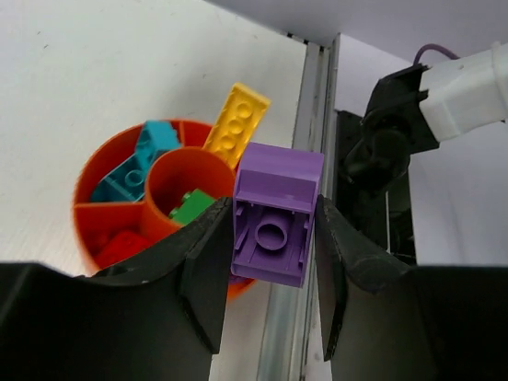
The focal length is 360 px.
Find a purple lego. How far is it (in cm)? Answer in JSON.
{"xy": [279, 178], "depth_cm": 13.6}
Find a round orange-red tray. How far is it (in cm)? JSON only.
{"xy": [187, 168], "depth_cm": 27.0}
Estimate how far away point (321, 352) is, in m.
0.33
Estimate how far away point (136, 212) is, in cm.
25.2
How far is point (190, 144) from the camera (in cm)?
30.7
